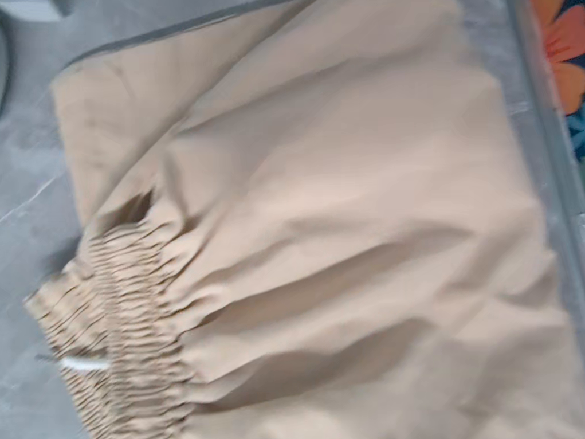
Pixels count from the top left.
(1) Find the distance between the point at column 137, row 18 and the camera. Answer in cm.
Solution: 25.3cm
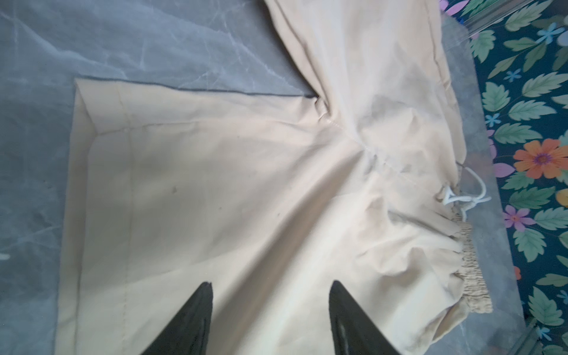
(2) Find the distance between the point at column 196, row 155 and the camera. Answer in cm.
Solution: 16.5cm
